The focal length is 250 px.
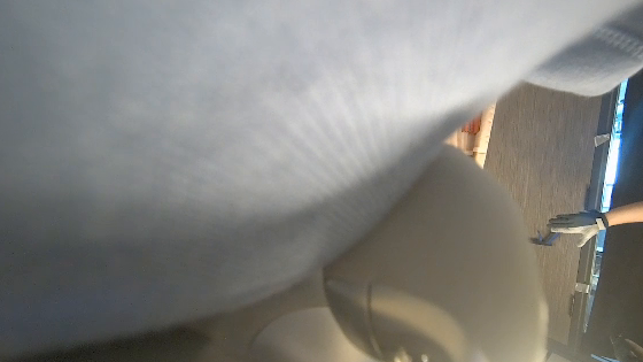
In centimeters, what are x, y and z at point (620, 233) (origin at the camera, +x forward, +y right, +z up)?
(147.2, 182.4, -29.9)

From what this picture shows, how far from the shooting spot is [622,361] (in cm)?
145.9

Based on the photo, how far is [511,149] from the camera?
1.938m

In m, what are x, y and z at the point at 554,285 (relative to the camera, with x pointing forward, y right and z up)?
(1.738, 1.675, -0.697)

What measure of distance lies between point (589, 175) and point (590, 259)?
19.95 inches

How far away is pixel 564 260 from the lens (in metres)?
1.686

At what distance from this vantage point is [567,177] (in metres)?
1.667

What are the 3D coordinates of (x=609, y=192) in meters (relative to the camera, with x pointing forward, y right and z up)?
(1.507, 1.778, -0.067)

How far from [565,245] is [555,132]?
0.723 meters

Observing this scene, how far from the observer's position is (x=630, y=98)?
1433 mm

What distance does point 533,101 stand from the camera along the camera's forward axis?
5.958 feet

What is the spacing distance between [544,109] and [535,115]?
0.194 ft

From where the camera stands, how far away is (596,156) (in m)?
1.551

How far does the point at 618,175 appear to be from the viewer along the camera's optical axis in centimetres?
147.5

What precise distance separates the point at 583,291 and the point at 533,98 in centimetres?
126.9

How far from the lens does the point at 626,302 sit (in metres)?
1.455
